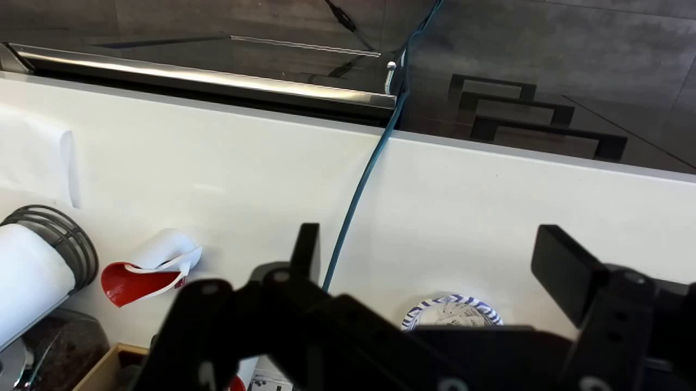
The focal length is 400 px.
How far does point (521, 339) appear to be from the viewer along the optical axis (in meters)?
0.09

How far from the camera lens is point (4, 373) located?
616mm

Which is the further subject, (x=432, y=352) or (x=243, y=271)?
(x=243, y=271)

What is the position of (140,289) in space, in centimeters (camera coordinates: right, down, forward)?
(-29.9, 13.2, 57.0)

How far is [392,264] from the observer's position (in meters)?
0.59

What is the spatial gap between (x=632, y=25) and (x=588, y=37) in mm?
114

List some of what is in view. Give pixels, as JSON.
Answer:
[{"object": "dark cable", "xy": [356, 199]}]

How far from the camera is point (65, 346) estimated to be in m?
0.68

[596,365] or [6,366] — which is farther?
[6,366]

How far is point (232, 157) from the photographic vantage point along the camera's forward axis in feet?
1.84

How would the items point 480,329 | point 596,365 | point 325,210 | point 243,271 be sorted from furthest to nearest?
point 243,271, point 325,210, point 480,329, point 596,365

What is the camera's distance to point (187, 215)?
0.62m

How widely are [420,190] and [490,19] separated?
92.9cm

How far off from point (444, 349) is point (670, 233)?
56.3 centimetres

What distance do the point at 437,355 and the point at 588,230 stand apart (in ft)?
1.74

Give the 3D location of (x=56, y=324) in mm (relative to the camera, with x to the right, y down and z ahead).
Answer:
(-505, 219, 686)

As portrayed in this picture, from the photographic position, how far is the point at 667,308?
0.363 feet

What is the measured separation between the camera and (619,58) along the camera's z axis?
1193 mm
